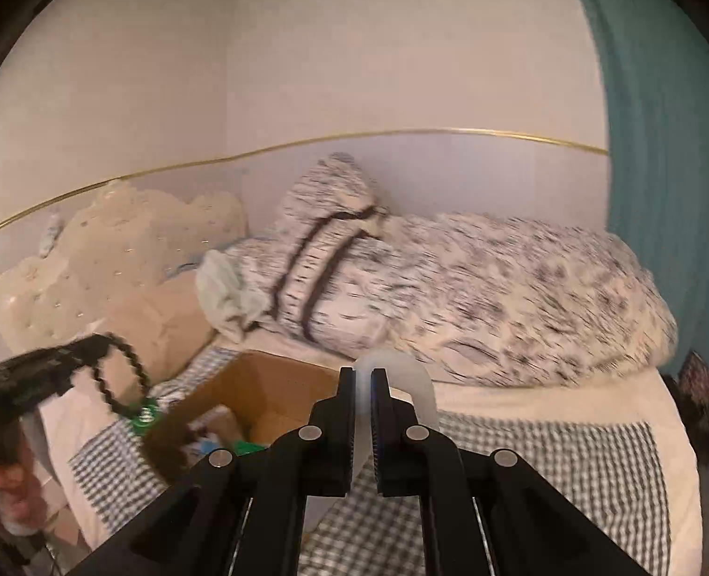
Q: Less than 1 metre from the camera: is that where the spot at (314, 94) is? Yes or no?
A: no
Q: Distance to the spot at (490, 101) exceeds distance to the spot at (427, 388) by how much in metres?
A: 0.774 metres
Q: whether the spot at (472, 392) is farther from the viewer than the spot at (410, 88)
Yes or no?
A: no
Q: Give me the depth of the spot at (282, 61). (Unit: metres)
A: 1.211 metres
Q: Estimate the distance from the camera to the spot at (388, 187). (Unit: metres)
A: 1.241 metres
